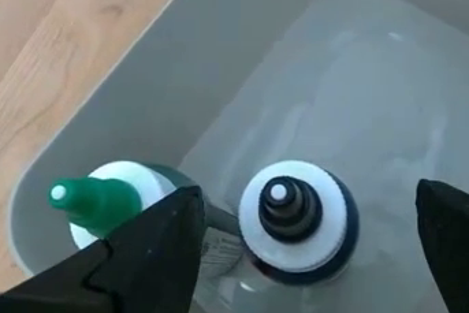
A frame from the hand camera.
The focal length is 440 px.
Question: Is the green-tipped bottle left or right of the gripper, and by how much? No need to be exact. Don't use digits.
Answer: Two inches left

